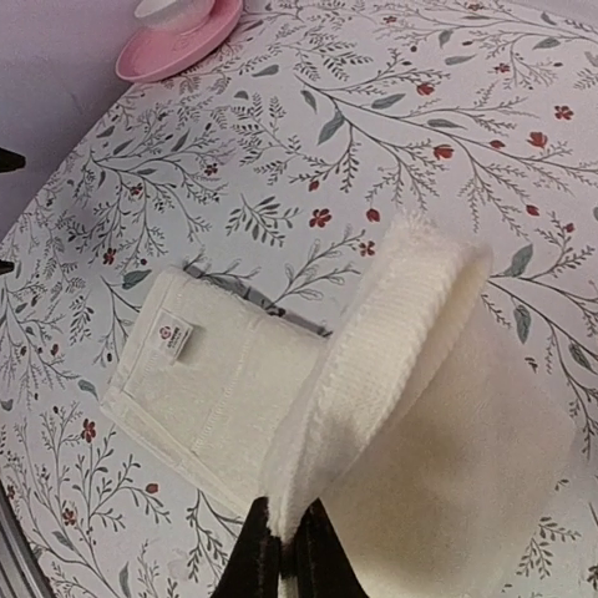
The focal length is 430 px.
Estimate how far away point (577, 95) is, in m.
0.257
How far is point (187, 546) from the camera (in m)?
0.243
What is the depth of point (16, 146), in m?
0.505
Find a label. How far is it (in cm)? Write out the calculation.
Position in the image: (171, 333)
Opposite edges: (158, 352), (177, 318)
Size in pixels = √((177 - 158)² + (352 - 318)²) = 39 px
Actual size ≈ 2.9 cm
Depth = focal length × actual size / size in pixels = 430 × 2.9 / 39 = 32.0 cm
